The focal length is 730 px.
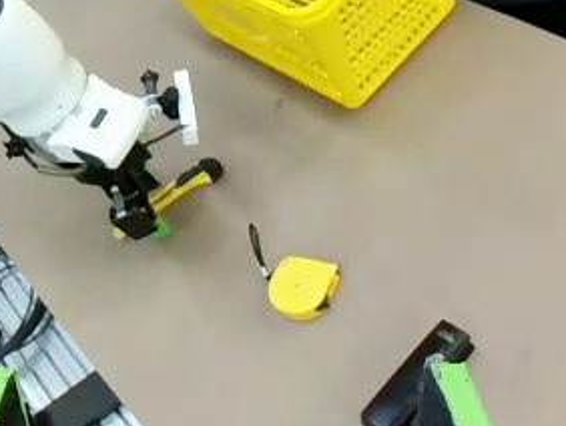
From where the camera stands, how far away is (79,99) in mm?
611

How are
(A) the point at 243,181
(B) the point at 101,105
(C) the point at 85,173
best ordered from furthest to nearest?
1. (A) the point at 243,181
2. (C) the point at 85,173
3. (B) the point at 101,105

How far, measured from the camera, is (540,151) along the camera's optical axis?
69.2cm

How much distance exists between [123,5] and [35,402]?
60.5cm

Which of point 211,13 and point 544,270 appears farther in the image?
point 211,13

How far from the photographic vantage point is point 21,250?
2.823 ft

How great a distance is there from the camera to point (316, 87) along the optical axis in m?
0.795

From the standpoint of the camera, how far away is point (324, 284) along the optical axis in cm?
67.4

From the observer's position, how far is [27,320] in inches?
37.63

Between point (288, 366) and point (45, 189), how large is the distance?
42.8cm

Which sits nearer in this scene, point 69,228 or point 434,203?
point 434,203

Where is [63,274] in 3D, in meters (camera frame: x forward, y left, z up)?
(0.817, 0.254, -0.074)

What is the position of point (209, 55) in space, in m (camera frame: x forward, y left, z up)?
(0.931, 0.095, 0.206)

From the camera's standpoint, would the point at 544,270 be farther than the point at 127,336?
No

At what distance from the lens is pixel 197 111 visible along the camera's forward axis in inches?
34.75

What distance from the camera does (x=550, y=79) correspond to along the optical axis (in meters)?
0.729

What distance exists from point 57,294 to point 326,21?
1.418 ft

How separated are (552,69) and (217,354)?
0.458 metres

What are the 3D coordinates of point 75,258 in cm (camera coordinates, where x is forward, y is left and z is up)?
(82.3, 24.1, -5.5)

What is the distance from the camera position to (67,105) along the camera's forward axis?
1.978 feet

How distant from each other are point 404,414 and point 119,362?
0.308 meters

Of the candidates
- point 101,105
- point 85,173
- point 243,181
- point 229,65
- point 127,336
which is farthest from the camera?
point 229,65

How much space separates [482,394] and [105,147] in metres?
0.386
